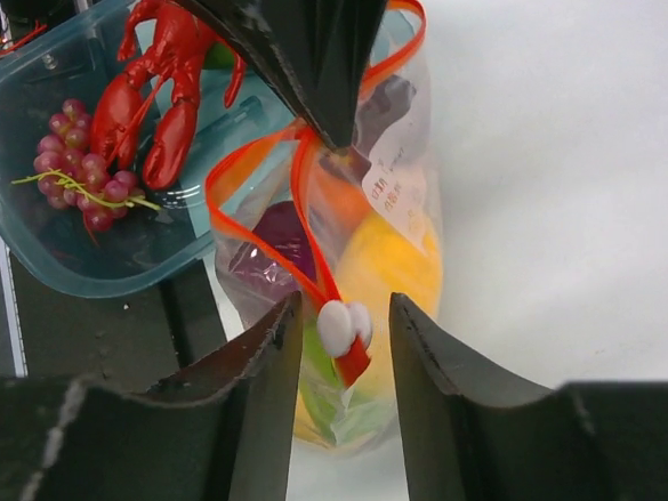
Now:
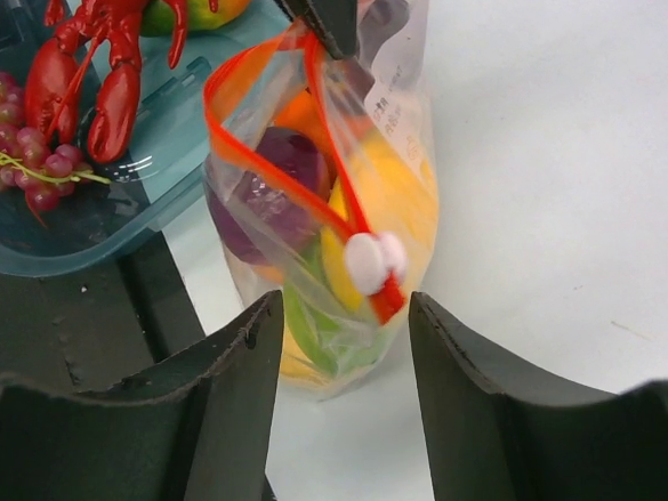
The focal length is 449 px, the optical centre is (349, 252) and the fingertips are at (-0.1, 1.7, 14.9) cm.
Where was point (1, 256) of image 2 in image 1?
[58, 274]
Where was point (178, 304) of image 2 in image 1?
[211, 329]
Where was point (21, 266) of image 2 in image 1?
[74, 285]
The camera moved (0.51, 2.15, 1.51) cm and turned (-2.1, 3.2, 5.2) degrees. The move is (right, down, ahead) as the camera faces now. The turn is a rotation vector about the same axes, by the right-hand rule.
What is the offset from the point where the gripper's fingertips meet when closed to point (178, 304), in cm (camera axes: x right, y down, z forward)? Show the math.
In image 1: (211, 329)
Lens distortion: small
Without the rotation = (211, 329) rotated by (2.1, -3.2, -5.2) degrees = (191, 327)
Disparity in y = 327 - 304 = 23 px
Pixels from centre = 327 - 252 = 75 px
Depth = (focal length * move down - pixels from centre * move ahead) / disparity = (449 * 2.15 - 75 * 1.51) / 23 = (965.35 - 113.25) / 23 = 852.1 / 23 = 37.0 cm
Right of the camera = (x - centre x) * depth / focal length = (178 - 349) * 37.0 / 449 = -14.1 cm
Down from the camera = (y - centre y) * depth / focal length = (304 - 252) * 37.0 / 449 = 4.3 cm
Offset = (right, down, depth) - fingertips = (-14.1, 4.3, 37.0) - (-0.1, 1.7, 14.9) = (-14.0, 2.6, 22.1) cm
Is that point where the fingertips would close? no
